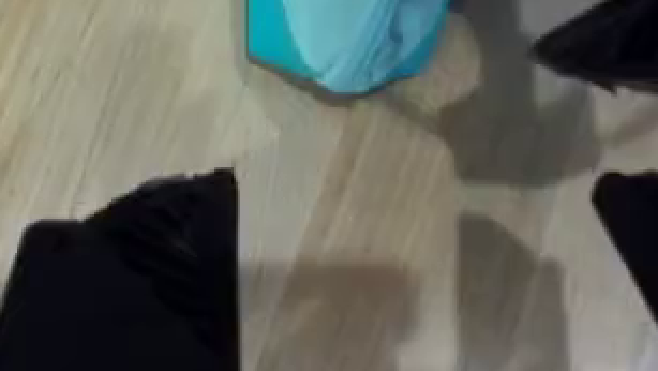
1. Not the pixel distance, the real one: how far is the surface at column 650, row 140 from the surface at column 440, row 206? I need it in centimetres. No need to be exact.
Just about 9 centimetres.
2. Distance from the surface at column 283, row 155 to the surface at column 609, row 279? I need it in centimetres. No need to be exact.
I'd say 14 centimetres.
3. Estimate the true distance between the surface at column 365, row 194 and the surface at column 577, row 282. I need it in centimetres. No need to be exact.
Best guess: 9 centimetres.
